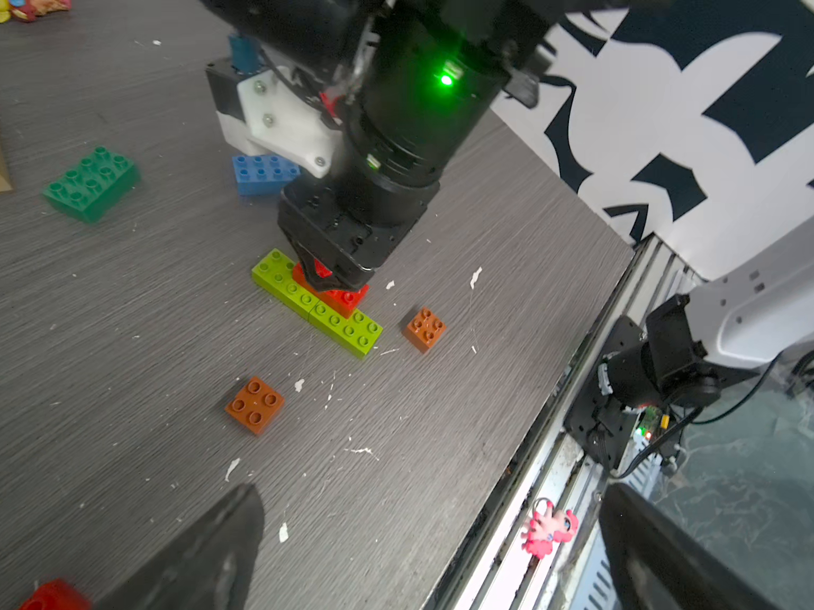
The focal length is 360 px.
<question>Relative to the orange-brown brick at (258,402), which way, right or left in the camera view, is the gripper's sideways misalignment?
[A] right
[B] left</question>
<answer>A</answer>
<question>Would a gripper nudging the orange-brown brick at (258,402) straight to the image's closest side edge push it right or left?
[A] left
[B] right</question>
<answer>A</answer>
